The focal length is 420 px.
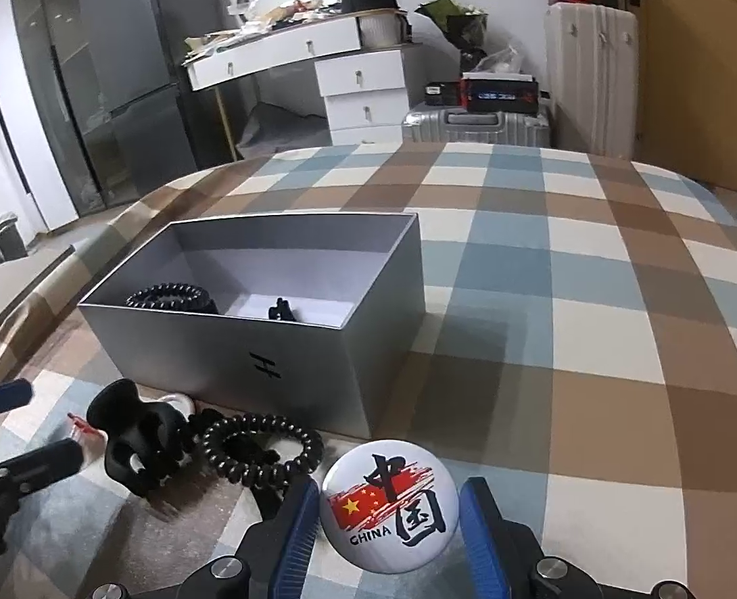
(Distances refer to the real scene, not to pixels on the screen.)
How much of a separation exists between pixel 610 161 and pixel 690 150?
5.393ft

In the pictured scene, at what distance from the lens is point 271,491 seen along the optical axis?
151mm

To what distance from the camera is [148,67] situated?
157.1 cm

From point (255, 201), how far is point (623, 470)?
45.1cm

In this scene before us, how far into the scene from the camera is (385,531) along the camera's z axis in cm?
10.6

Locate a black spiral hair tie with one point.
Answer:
[170,299]

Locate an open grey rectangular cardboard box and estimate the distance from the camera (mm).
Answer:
[312,364], 160 mm

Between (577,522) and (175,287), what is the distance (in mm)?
259

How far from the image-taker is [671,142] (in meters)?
1.48

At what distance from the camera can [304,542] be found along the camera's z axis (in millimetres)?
88

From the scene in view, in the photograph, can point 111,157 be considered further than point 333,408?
Yes

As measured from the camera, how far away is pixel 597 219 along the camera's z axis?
33.1 cm

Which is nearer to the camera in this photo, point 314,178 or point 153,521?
point 153,521

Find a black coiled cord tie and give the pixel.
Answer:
[265,445]

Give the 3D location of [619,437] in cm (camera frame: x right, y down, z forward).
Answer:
(11.5, 5.8, 15.8)

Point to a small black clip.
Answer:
(282,309)

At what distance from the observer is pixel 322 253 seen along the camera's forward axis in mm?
252

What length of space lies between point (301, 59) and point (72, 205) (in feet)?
6.77

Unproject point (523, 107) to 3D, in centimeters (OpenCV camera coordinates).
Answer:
(46.2, -62.1, 114.1)

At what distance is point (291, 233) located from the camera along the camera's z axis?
25.1cm

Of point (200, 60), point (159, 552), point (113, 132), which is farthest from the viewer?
point (113, 132)
